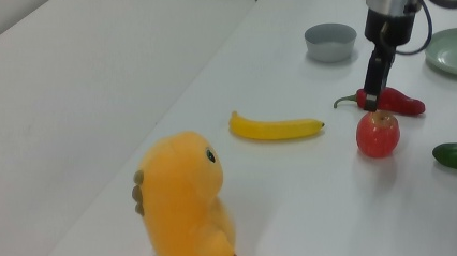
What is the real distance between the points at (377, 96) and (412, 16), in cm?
14.0
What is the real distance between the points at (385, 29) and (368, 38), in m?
0.037
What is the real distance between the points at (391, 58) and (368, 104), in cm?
8.3
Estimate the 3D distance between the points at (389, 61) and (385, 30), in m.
0.061
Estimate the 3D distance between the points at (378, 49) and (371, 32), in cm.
2.9
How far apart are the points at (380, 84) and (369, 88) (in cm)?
2.0
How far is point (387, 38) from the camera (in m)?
1.035
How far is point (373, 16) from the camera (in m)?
1.032
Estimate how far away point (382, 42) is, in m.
1.041
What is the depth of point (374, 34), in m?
1.043
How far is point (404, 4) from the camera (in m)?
0.996
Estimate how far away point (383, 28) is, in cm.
102.9
